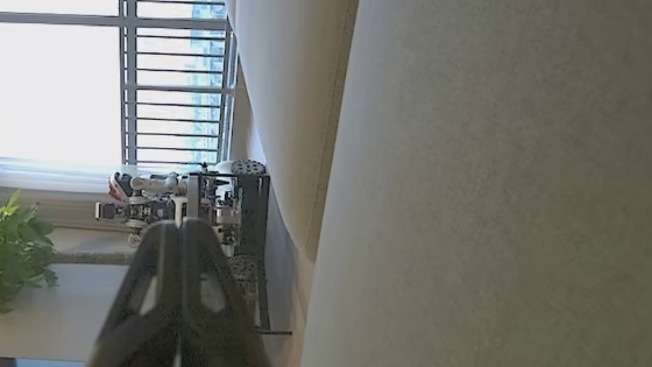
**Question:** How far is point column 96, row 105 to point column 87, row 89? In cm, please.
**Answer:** 14 cm

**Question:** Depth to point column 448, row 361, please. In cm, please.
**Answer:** 29 cm

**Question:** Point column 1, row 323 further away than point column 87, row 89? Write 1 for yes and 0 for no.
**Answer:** 0

